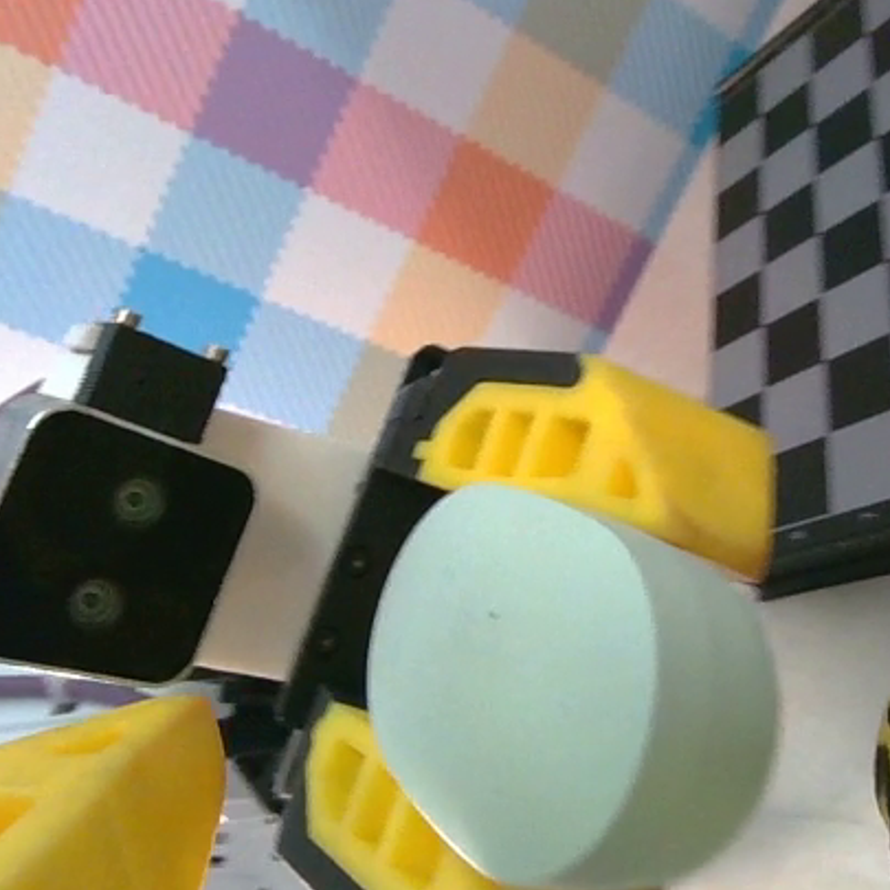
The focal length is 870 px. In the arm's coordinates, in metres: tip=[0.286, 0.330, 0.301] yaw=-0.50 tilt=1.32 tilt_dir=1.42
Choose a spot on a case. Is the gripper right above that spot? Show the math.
Case: pixel (579, 686)
Where the gripper would land: (548, 739)
Offset right in the picture: about 0.008 m
Offset up in the picture: about 0.002 m
Picture right, in the arm's axes = (cos(yaw), sin(yaw)) = (cos(-0.50), sin(-0.50)) = (0.878, -0.479)
Picture up, in the arm's axes = (-sin(yaw), cos(yaw)) = (0.479, 0.878)
Move = offset right * picture right + offset up * picture up = 0.008 * (0.878, -0.479) + 0.002 * (0.479, 0.878) = (0.008, -0.002) m
Target = tip + move = (0.286, 0.330) + (0.008, -0.002) = (0.294, 0.328) m
Distance to move = sqrt(0.008^2 + (-0.002)^2) = 0.008 m
Lined up (within 0.02 m)? 0.008 < 0.02, so yes
